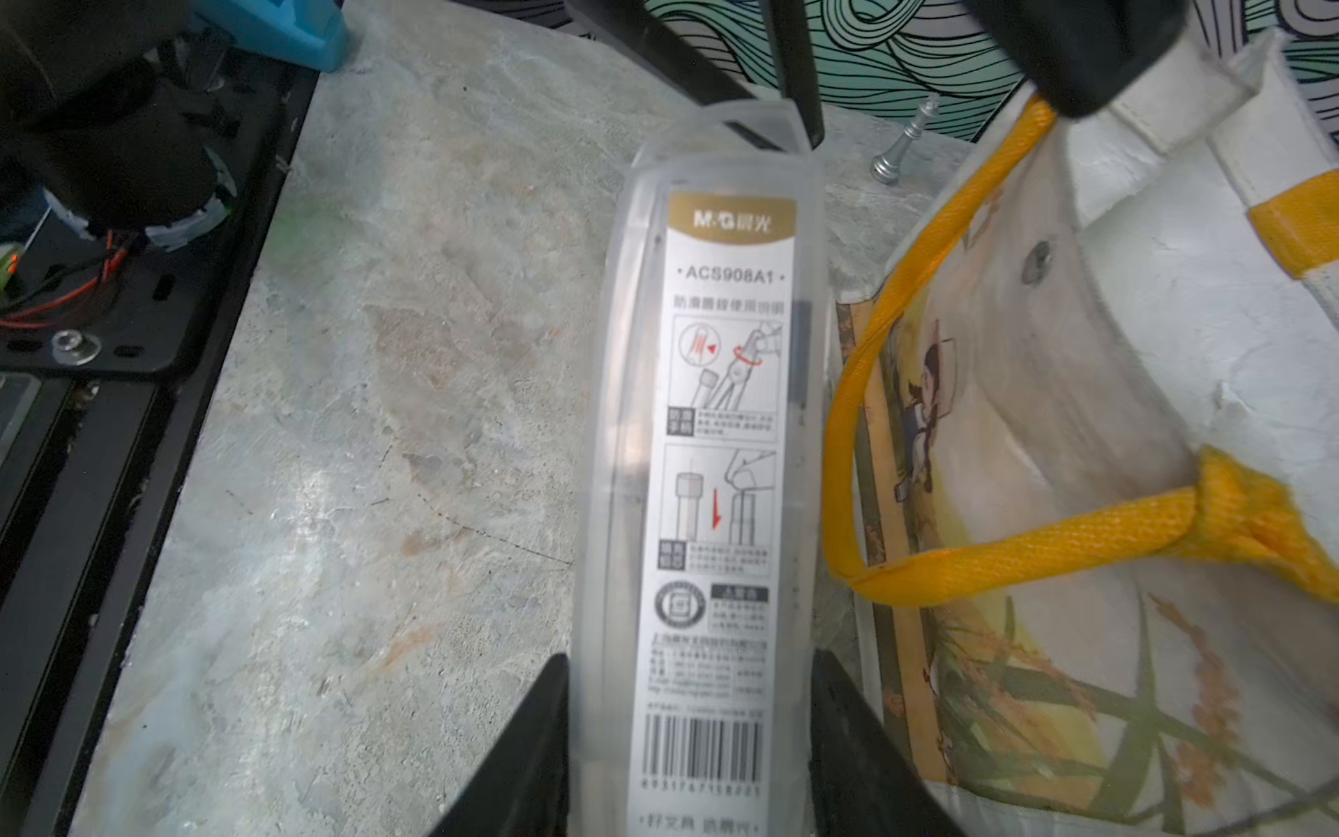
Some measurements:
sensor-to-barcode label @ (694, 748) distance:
2.6 in
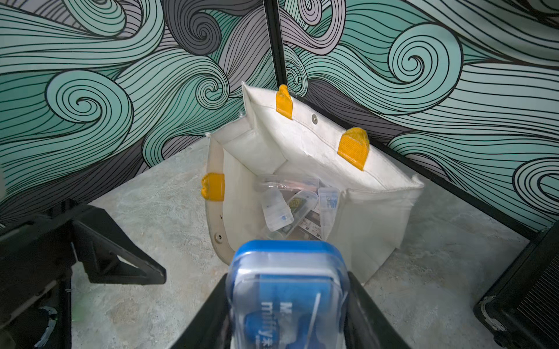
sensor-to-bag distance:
13.2 in
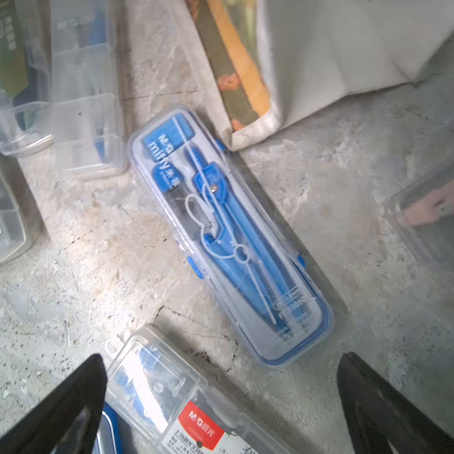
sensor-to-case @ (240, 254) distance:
6.1 in
